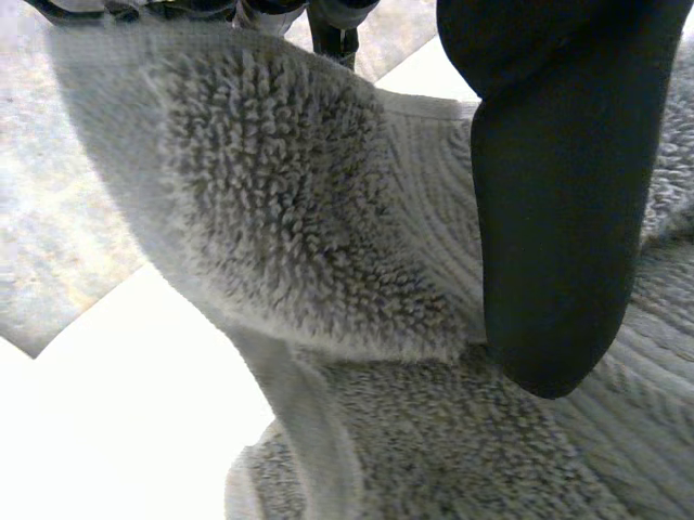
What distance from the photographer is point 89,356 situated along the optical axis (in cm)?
39.2

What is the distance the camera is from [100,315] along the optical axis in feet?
1.562

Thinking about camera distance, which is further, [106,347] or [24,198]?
[24,198]

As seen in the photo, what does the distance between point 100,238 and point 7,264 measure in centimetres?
10.2

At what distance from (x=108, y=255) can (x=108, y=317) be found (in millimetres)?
109

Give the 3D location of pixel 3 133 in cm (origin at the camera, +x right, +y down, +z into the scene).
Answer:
(-36.9, -13.9, 45.2)

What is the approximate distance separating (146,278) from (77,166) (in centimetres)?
15.4

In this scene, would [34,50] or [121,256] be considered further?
[121,256]

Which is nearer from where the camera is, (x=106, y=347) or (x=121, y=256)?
(x=106, y=347)

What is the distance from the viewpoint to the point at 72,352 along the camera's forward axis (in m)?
0.435

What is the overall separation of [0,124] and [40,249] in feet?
0.462

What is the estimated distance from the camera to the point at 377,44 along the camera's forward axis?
0.577 metres

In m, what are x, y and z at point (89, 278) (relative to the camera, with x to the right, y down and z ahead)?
(-0.322, 0.019, 0.525)

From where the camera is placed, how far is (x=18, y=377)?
18.26 inches

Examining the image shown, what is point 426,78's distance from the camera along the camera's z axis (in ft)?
1.537

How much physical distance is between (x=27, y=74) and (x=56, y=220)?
0.157 m

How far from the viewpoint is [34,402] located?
0.389 metres

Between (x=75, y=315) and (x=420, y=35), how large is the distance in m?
0.593

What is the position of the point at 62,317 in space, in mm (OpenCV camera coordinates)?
(-355, 68, 525)

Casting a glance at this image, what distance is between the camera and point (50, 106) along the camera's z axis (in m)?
0.460

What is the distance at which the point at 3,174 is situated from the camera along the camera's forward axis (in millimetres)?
463
